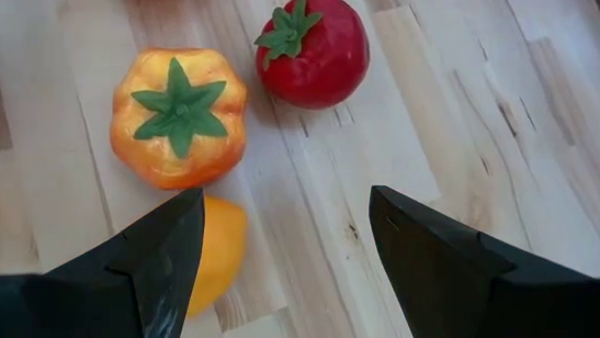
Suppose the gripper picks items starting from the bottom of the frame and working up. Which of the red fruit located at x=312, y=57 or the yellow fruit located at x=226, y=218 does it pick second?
the red fruit
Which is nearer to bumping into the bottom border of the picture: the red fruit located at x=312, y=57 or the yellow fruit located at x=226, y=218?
the yellow fruit
